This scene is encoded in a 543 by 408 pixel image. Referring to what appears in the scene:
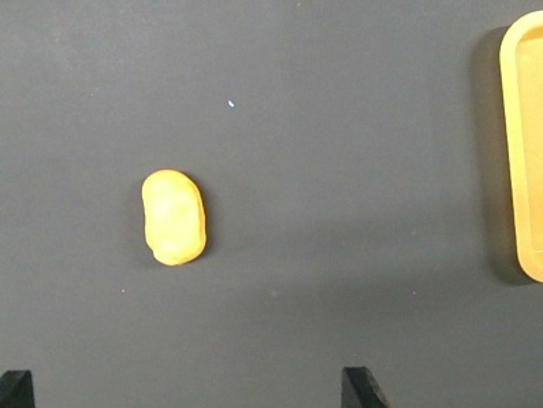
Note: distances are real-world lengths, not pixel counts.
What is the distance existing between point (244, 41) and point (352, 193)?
7.36 inches

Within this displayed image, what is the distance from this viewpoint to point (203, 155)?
0.535m

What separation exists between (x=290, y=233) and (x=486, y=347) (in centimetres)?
24.8

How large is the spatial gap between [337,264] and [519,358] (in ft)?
0.743

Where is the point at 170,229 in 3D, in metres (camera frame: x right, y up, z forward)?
(-0.097, -0.024, 0.501)

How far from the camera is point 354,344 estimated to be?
582 mm

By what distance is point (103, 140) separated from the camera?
52.4cm

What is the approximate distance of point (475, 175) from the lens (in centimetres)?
55.7

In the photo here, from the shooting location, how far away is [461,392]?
0.600m

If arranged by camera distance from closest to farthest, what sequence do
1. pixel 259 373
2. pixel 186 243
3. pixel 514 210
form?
pixel 186 243 < pixel 514 210 < pixel 259 373

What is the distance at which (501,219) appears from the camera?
56.7cm

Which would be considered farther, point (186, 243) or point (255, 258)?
point (255, 258)

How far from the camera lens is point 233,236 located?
1.811ft

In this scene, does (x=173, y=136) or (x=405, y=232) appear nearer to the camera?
(x=173, y=136)

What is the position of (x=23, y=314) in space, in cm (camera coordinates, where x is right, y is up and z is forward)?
(-26.8, -11.9, 55.0)

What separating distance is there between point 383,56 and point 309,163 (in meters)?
0.126

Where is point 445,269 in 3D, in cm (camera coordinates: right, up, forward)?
(18.1, -6.8, 57.3)

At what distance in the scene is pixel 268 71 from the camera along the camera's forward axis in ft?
1.721

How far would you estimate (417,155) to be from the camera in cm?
54.9

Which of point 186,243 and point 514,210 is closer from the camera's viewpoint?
point 186,243

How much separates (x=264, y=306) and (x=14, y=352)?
279 millimetres

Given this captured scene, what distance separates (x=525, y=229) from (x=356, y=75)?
225mm

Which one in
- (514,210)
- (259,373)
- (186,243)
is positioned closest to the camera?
(186,243)
